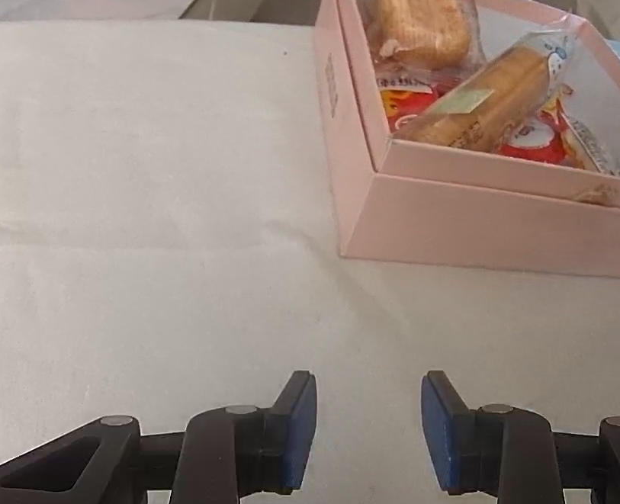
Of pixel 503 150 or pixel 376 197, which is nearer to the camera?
pixel 376 197

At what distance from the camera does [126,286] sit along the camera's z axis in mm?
221

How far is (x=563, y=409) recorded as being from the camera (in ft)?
0.732

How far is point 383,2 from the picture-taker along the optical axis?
12.03 inches

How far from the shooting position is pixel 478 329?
0.243m

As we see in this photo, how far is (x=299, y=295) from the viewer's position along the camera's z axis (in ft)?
0.773

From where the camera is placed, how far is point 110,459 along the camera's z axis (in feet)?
0.271

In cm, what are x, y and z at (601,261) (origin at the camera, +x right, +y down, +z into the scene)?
(15.1, 0.5, 26.9)

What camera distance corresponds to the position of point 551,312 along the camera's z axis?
0.258 metres

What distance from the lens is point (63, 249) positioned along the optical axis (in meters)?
0.225

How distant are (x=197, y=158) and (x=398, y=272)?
11.2 cm

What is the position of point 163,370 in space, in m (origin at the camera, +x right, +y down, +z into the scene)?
(-0.054, 0.043, 0.202)

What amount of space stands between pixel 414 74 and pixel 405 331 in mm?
155

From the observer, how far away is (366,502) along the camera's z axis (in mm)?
184

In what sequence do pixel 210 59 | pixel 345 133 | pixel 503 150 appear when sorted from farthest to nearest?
pixel 210 59, pixel 503 150, pixel 345 133

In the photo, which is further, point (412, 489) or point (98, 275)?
point (98, 275)

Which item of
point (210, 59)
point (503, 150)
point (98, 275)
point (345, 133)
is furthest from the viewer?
point (210, 59)

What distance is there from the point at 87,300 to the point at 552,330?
20.6 centimetres

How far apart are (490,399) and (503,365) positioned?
0.064ft

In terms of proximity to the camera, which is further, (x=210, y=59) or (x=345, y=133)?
(x=210, y=59)

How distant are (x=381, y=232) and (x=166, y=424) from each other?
11.8cm

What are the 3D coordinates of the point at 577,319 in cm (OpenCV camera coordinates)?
(13.2, 3.4, 25.9)

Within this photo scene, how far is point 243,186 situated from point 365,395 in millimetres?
115
